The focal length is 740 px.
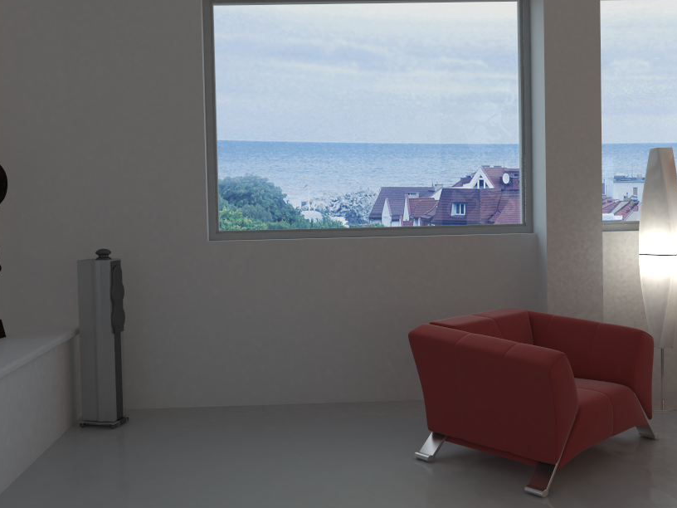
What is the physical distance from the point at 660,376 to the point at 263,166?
3.17 meters

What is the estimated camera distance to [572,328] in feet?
14.9

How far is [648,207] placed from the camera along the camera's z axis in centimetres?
507

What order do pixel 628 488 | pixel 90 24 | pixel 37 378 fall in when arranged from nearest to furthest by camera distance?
1. pixel 628 488
2. pixel 37 378
3. pixel 90 24

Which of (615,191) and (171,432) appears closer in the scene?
(171,432)

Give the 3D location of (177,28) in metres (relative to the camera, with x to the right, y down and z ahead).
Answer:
(-1.14, -1.60, 5.17)

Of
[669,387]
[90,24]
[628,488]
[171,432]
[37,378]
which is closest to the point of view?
[628,488]

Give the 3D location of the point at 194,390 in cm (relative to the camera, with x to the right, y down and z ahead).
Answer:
(-104, 99, 534)

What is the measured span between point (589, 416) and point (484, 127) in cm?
242

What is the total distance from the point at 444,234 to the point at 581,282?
1.02m

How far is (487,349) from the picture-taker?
388 cm

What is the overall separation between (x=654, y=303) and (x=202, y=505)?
3316 mm

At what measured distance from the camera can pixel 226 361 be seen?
5339 millimetres

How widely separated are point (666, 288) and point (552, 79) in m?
1.62

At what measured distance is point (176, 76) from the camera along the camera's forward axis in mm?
5193

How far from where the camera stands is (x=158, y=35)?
5171mm

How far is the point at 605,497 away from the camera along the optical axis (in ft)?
11.8

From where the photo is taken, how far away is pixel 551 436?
3671 millimetres

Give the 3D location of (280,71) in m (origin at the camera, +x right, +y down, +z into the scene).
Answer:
(-0.43, -1.34, 5.36)

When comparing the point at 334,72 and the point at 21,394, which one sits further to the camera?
the point at 334,72

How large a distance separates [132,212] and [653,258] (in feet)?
11.9

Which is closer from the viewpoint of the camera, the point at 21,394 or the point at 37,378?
the point at 21,394

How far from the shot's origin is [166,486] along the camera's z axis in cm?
383
